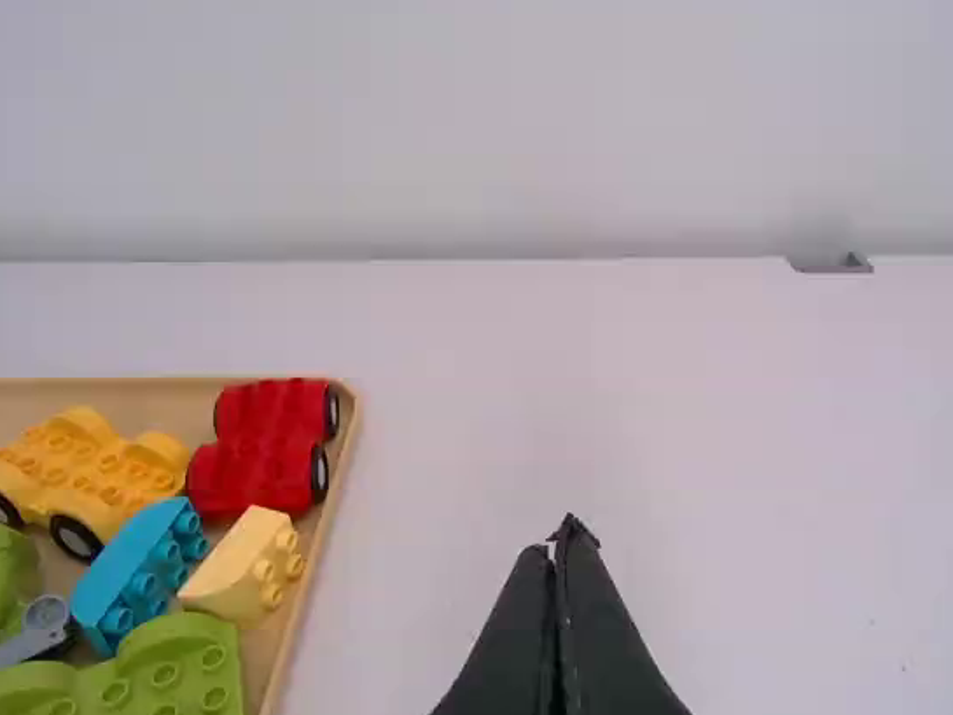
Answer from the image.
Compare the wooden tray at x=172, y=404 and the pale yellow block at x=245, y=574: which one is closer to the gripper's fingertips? the pale yellow block
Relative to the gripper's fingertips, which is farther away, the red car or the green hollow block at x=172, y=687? the red car
